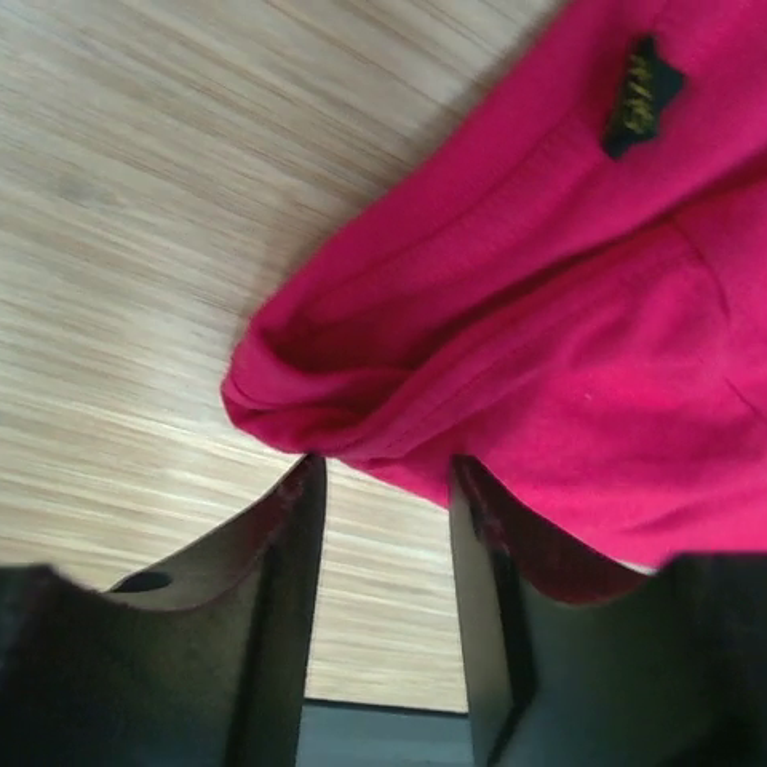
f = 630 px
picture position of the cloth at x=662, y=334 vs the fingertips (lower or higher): Higher.
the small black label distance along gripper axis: 16 millimetres.
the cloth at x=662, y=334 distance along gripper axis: 15 millimetres.
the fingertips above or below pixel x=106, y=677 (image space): Above.
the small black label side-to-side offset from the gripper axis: 42 millimetres right.
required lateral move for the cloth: Right.
